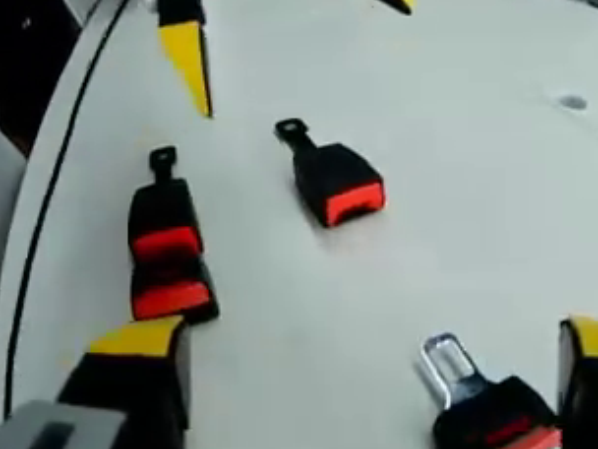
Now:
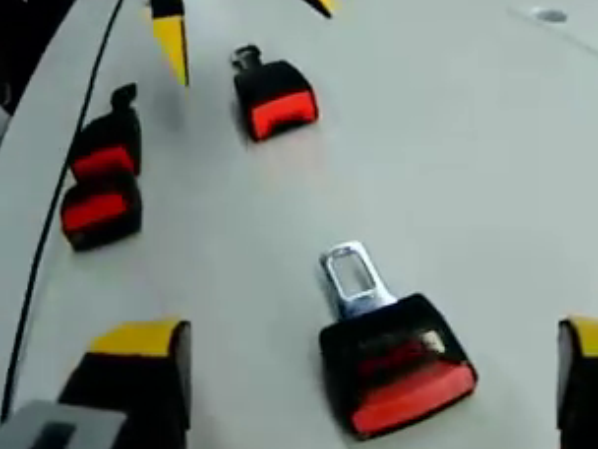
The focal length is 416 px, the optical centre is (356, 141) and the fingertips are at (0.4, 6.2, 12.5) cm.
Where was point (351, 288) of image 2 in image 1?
[448, 374]
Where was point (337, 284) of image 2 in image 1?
[436, 371]
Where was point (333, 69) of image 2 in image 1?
[383, 154]
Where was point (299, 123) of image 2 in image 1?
[366, 211]
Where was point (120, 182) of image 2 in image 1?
[191, 265]
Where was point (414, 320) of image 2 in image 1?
[518, 398]
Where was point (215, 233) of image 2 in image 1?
[301, 322]
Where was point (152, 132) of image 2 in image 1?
[206, 206]
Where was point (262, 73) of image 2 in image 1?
[321, 156]
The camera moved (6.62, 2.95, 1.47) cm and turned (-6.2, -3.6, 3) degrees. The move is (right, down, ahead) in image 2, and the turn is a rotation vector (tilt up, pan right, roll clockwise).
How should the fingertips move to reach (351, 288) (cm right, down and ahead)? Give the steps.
In image 1: (448, 374)
Lens distortion: too large to triangulate
Depth by eye ≈ 18.4 cm
Right of the camera ≈ -0.3 cm
Down from the camera ≈ 6.8 cm
From the fingertips = (right, down, depth) - fingertips = (-0.3, 6.8, 18.4) - (0.4, 6.2, 12.5) = (-0.7, 0.6, 5.9) cm
Is that point where the fingertips would close? no
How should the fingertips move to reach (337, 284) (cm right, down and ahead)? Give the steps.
In image 1: (436, 371)
Lens distortion: too large to triangulate
Depth by eye ≈ 18.0 cm
Right of the camera ≈ -0.9 cm
Down from the camera ≈ 6.5 cm
From the fingertips = (right, down, depth) - fingertips = (-0.9, 6.5, 18.0) - (0.4, 6.2, 12.5) = (-1.3, 0.3, 5.5) cm
Is that point where the fingertips would close? no
